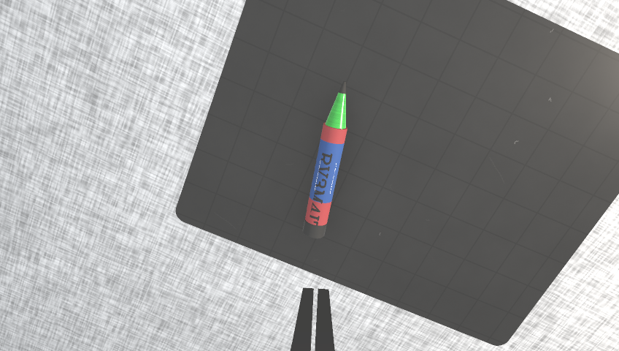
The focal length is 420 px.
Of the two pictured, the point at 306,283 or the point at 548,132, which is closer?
the point at 548,132

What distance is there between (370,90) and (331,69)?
31 millimetres

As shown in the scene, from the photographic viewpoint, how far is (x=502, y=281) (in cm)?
33.8

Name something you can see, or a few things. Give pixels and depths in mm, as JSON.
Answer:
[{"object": "marker", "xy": [326, 168], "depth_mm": 296}]

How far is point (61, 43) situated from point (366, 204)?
250 mm

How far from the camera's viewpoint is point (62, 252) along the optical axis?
0.35 meters

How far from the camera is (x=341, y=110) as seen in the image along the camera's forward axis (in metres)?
0.29

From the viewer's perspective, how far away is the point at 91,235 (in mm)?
347

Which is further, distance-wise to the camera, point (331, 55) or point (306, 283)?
point (306, 283)

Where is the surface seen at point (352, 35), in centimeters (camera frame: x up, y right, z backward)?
(9.4, 2.9, -28.1)

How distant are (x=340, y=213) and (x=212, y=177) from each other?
0.10 metres

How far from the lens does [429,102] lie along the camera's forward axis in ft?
0.96

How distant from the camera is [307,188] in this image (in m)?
0.32

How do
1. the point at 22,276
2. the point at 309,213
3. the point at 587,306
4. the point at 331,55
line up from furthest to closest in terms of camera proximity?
1. the point at 22,276
2. the point at 587,306
3. the point at 309,213
4. the point at 331,55

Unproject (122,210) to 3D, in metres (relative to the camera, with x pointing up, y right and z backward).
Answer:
(-0.028, -0.151, -0.338)

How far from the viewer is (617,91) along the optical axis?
0.28 meters

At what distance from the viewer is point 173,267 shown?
35.3 centimetres

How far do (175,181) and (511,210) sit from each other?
25.9cm
